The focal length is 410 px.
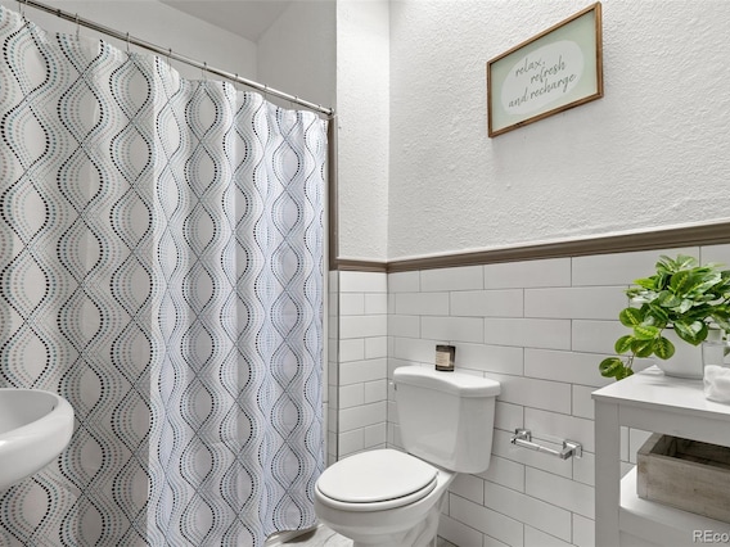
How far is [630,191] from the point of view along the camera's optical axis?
4.01ft

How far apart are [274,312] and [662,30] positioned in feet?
5.08

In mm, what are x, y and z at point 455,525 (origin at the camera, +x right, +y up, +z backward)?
(363, -1010, -1644)

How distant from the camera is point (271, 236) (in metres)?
1.63

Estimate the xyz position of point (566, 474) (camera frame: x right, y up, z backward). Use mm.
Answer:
(642, -641, -1311)

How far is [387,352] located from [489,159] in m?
0.99

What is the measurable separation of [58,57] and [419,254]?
4.66 feet

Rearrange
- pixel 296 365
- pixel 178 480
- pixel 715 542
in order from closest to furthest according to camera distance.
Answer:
pixel 715 542, pixel 178 480, pixel 296 365

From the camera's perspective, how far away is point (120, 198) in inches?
50.8

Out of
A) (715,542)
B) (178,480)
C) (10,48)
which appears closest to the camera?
(715,542)

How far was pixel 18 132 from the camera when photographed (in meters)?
1.13

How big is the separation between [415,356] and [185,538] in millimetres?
1081

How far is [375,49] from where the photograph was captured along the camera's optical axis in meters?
2.00

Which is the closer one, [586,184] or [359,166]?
[586,184]

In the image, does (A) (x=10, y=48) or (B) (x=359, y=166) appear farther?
(B) (x=359, y=166)

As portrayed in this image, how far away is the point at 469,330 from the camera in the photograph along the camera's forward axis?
1.62 m

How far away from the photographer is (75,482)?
1205 mm

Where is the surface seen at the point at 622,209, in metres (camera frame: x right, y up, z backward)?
(0.77, 0.19, -1.24)

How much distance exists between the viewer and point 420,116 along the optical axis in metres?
1.87

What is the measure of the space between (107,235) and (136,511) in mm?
865

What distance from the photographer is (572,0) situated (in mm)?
1375

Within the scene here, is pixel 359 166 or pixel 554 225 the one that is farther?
pixel 359 166

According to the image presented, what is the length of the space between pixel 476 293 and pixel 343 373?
2.23 ft
